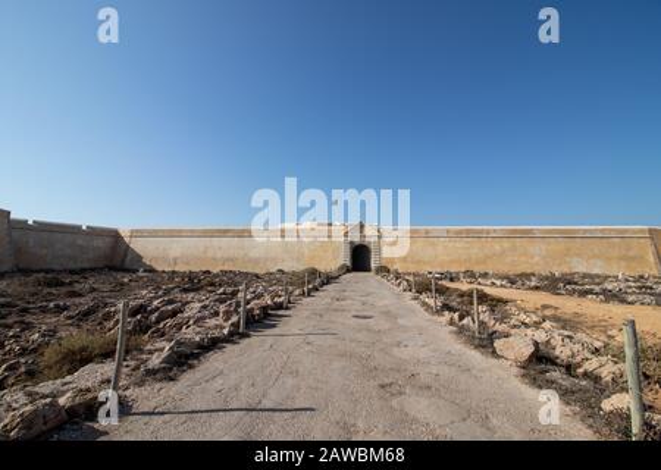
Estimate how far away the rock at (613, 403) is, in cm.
388.1
